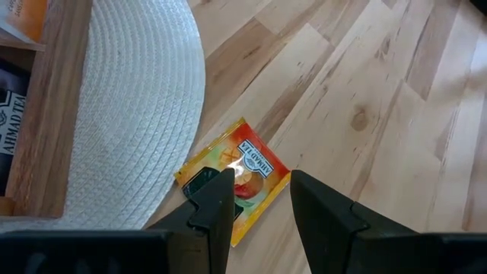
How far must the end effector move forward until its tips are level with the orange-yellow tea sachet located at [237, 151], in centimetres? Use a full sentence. Counting only the direction the gripper points, the orange-yellow tea sachet located at [237, 151] is ahead of the jaw tips by 8.6cm.
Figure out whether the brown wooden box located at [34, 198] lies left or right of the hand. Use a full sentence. The brown wooden box located at [34, 198] is positioned to the gripper's left.
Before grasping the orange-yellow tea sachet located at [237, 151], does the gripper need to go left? Yes.
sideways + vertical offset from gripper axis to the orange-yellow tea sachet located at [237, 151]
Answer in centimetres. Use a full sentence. Aligning the claw with the orange-yellow tea sachet located at [237, 151] in the gripper frame takes 1.6cm to the left and 2.2cm down.
